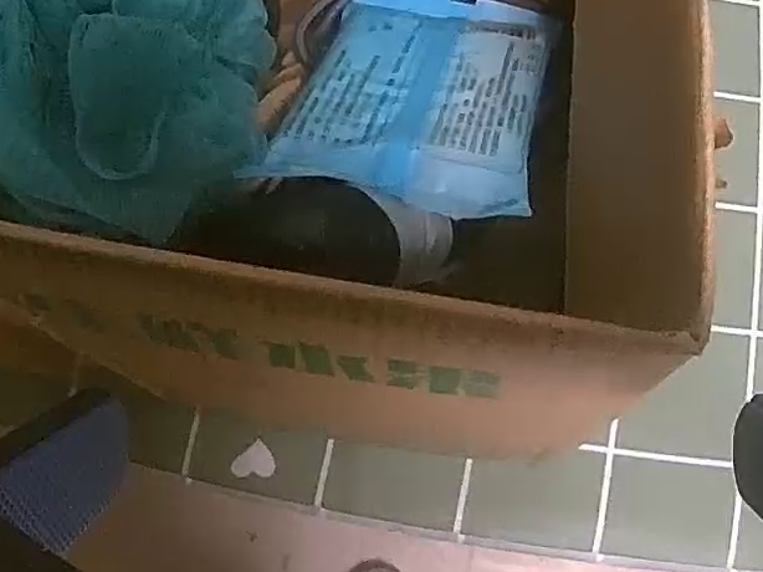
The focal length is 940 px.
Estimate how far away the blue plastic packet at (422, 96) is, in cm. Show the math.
Physical span ≈ 7.3 cm
Edges: (310, 71), (539, 123)
Apparent span = √((539 - 310)² + (123 - 71)²) = 235 px
Distance from the camera = focal length · physical span / apparent span = 940 · 7.3 / 235 = 29.2 cm
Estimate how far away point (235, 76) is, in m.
0.238
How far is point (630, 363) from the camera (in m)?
0.170
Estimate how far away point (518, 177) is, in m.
0.252
